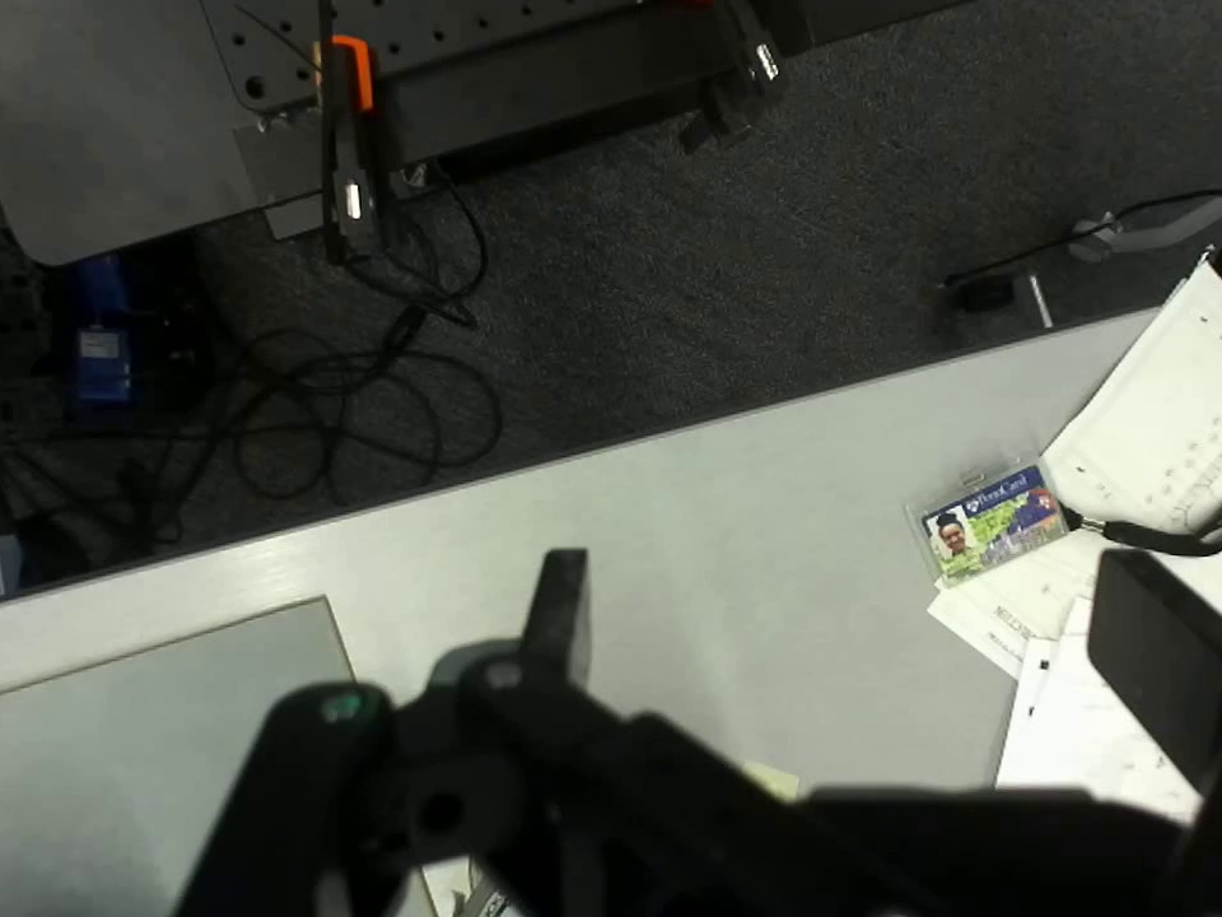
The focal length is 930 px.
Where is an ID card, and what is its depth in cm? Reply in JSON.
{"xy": [996, 522], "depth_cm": 63.0}
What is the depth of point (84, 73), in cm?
50.0
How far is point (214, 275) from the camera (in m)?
1.212
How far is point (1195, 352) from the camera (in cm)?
63.5
